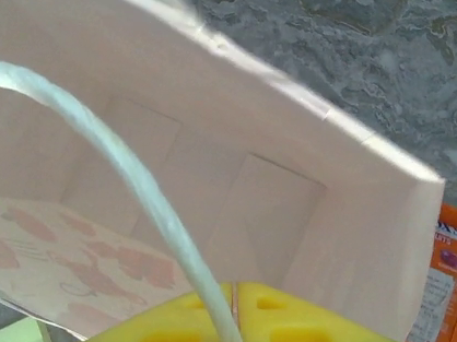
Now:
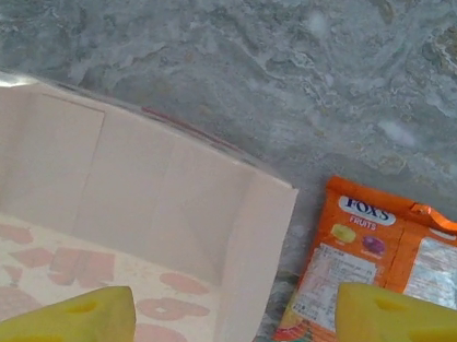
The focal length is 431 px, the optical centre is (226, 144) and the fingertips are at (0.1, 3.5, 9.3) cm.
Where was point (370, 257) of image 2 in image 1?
[447, 270]
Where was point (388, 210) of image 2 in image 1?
out of view
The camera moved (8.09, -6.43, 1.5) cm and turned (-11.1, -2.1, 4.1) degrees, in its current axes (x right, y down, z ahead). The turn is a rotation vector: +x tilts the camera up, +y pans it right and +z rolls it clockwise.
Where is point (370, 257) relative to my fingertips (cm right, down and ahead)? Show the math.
In image 1: (447, 270)
Lens distortion: small
With the camera's turn undone = (447, 270) rotated by (11.1, 2.1, -4.1) degrees = (465, 169)
Disparity in x = 465 − 370 = 95 px
Pixels from centre = 465 − 226 = 239 px
Depth = (focal length × move right − pixels from centre × move ahead) ÷ disparity = (431 × 8.09 − 239 × 1.5) ÷ 95 = (3486.79 − 358.5) ÷ 95 = 3128.29 ÷ 95 = 32.9 cm
Right of the camera = (x − centre x) × depth ÷ focal length = (370 − 226) × 32.9 ÷ 431 = 11.0 cm
Down from the camera = (y − centre y) × depth ÷ focal length = (257 − 144) × 32.9 ÷ 431 = 8.6 cm
Offset = (right, down, depth) − fingertips = (11.0, 8.6, 32.9) − (0.1, 3.5, 9.3) = (10.9, 5.1, 23.6) cm
If I closed now, would that point be between the fingertips? no
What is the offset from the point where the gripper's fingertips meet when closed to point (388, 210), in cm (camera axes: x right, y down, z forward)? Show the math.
In image 1: out of view, so can't triangulate
Depth ≈ 33.1 cm
Right of the camera ≈ 12.6 cm
Down from the camera ≈ 5.1 cm
Offset = (right, down, depth) − fingertips = (12.6, 5.1, 33.1) − (0.1, 3.5, 9.3) = (12.5, 1.6, 23.8) cm
If I closed now, would that point be between the fingertips? no
